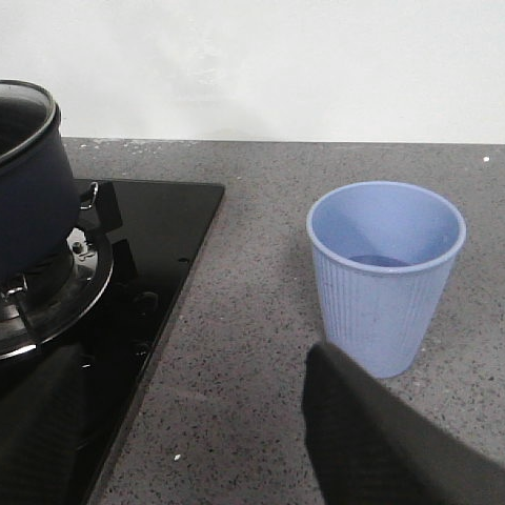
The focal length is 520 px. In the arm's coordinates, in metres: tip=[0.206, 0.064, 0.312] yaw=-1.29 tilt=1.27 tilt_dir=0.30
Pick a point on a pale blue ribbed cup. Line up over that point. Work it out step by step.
Pale blue ribbed cup: pixel (385, 274)
Spot straight below the gripper: below the picture
Offset right in the picture ≈ 0.086 m
Offset up in the picture ≈ 0.124 m
Picture right, in the arm's axes = (cos(yaw), sin(yaw)) = (cos(-1.29), sin(-1.29)) = (0.277, -0.961)
Picture up, in the arm's axes = (-sin(yaw), cos(yaw)) = (0.961, 0.277)
Move = offset right · picture right + offset up · picture up = 0.086 · (0.277, -0.961) + 0.124 · (0.961, 0.277) = (0.143, -0.048) m
Goal = tip + move = (0.206, 0.064) + (0.143, -0.048) = (0.349, 0.016) m
Length of the move = √(0.143² + (-0.048)²) = 0.151 m
Lined up before the move (within 0.02 m)? 0.151 ≥ 0.02, so no
